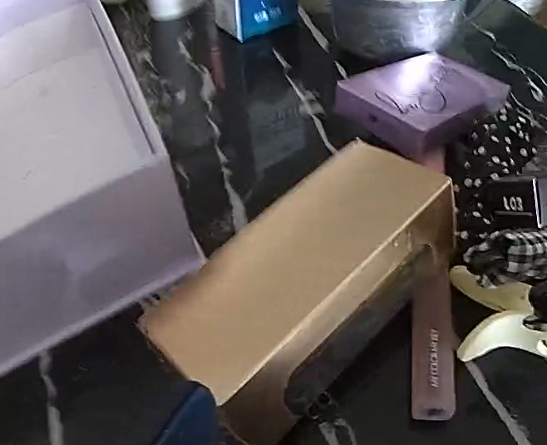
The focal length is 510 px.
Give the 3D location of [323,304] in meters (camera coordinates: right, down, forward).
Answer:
(0.014, 0.022, 0.140)

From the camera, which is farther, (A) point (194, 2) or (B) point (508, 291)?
(A) point (194, 2)

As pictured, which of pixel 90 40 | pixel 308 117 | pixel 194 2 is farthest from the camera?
pixel 194 2

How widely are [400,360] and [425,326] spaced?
0.02m

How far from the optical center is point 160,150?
0.550ft

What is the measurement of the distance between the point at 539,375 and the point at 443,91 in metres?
0.14

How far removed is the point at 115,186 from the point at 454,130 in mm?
148

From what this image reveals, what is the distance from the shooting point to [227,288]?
15.0 cm

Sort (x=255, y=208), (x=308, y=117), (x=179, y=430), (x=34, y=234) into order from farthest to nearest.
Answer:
(x=308, y=117) → (x=255, y=208) → (x=34, y=234) → (x=179, y=430)

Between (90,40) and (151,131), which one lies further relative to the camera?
(90,40)

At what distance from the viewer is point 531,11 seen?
1527 millimetres

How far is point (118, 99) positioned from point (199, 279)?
177 millimetres

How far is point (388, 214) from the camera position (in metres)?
0.16

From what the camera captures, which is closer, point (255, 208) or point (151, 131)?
point (151, 131)

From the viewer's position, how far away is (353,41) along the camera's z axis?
283 mm

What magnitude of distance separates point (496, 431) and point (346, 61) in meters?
0.23

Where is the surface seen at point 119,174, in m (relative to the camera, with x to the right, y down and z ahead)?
(-0.051, -0.016, 0.162)

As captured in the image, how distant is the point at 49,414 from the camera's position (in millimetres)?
172

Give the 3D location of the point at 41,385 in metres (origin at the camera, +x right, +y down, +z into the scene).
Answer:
(-0.095, 0.061, 0.181)

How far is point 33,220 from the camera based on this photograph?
0.15 meters

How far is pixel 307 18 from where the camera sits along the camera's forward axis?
34.3 centimetres

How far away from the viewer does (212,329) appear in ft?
0.46
